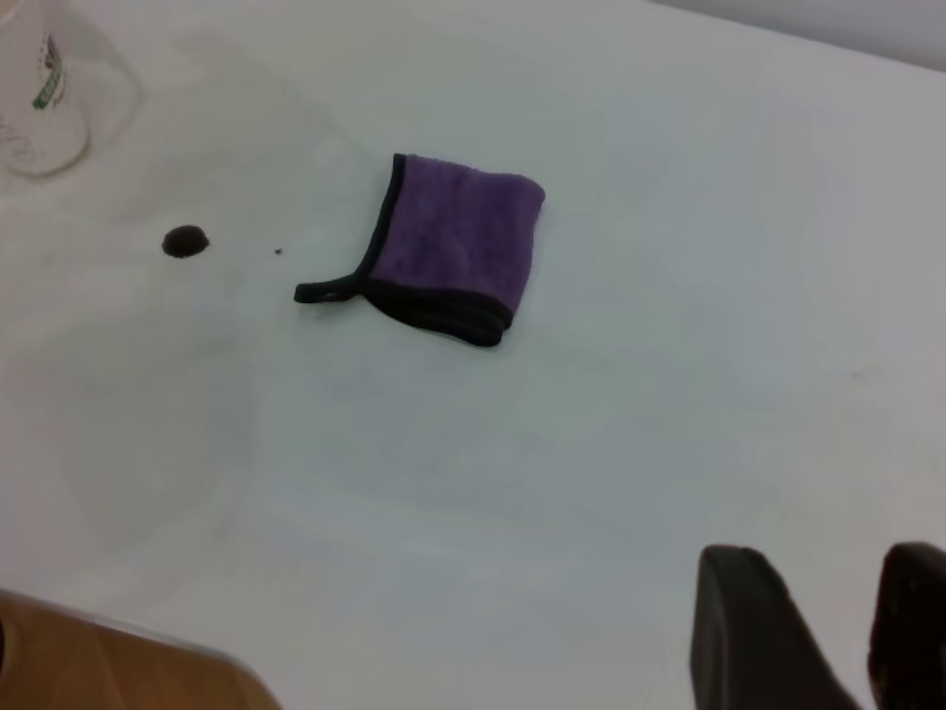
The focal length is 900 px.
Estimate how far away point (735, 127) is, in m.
0.670
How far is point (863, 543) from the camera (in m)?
0.500
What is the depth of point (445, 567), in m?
0.475
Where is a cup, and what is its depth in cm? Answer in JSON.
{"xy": [46, 90], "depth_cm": 53.8}
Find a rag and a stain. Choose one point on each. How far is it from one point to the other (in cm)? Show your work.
Rag: pixel (451, 244), depth ≈ 57.5 cm
Stain: pixel (185, 241), depth ≈ 57.6 cm
Gap in the image plane ≈ 16.9 cm
Depth gap = 57.6 - 57.5 = 0.1 cm
Total distance = sqrt(gap in the image plane^2 + depth gap^2) = sqrt(16.9^2 + 0.1^2) = 16.9 cm
